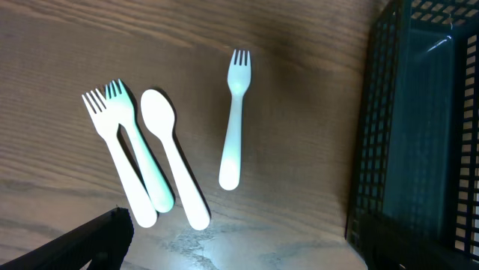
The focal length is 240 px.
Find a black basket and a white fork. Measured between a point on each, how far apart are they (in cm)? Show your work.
Black basket: pixel (415, 187), depth ≈ 26.7 cm
White fork: pixel (240, 64), depth ≈ 28.1 cm
Difference in the image plane ≈ 23.8 cm
Depth difference = 28.1 - 26.7 = 1.4 cm
Distance = √(difference in the image plane² + depth difference²) = √(23.8² + 1.4²) = 23.8 cm
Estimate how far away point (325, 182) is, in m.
0.27
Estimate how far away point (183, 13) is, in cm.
29.4
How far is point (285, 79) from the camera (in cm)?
28.4
